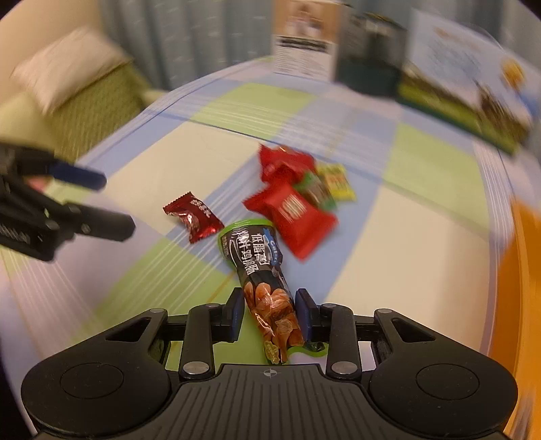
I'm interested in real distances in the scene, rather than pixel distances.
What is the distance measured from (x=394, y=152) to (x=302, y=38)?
0.32m

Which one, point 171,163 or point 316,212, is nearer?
point 316,212

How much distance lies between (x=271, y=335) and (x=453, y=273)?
17.1 cm

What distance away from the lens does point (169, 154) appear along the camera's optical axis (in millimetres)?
284

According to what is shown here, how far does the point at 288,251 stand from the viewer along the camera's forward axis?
0.20 metres

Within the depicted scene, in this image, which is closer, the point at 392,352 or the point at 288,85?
the point at 392,352

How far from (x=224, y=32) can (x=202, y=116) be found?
61.0 cm

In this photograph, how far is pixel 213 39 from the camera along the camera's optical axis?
0.69 metres

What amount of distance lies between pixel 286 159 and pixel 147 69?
1221 millimetres

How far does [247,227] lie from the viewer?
0.559 ft

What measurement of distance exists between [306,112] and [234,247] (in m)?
0.27

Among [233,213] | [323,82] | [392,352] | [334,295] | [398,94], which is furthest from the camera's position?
[323,82]

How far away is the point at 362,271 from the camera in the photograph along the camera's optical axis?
0.609 ft

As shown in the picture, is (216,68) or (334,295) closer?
(334,295)

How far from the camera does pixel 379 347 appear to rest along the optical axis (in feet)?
0.25

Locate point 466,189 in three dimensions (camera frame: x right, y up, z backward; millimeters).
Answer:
(249, 56, -246)

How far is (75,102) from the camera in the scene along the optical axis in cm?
64.6

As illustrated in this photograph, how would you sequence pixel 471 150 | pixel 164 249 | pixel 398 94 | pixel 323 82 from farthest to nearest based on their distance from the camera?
pixel 323 82, pixel 398 94, pixel 471 150, pixel 164 249

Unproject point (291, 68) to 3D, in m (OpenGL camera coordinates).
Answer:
(0.044, 0.349, -0.449)

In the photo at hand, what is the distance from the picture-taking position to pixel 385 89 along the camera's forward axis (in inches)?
15.19

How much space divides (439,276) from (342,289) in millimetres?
92

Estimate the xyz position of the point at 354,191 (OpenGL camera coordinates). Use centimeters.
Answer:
(8.3, 4.3, -23.9)

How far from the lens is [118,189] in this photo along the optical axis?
24.9cm
